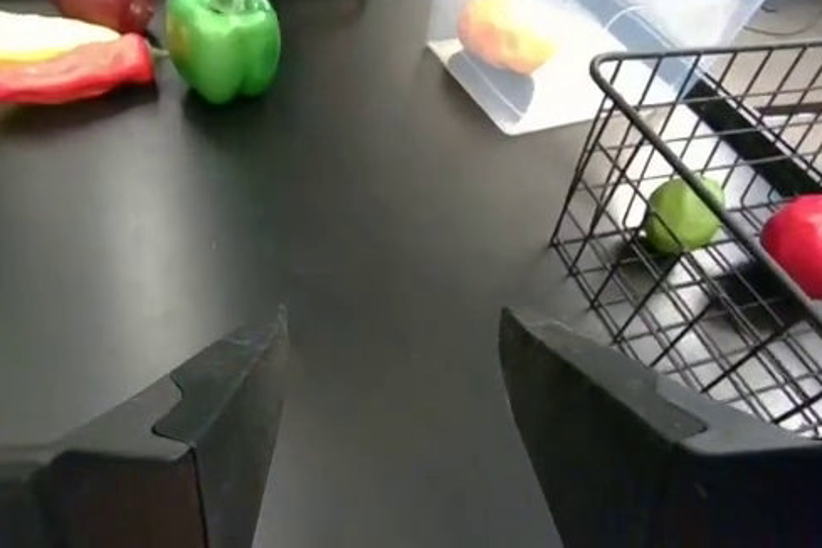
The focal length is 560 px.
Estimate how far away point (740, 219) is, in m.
0.41
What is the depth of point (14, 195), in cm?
34.1
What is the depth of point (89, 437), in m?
0.06
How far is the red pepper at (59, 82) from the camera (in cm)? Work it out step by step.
Real span ≈ 3.0 cm
Opposite edges: (54, 58), (63, 101)
Span in pixels = √((63 − 54)² + (101 − 58)²) = 44 px
Distance = focal length × real span / span in pixels = 560 × 3.0 / 44 = 38.2 cm
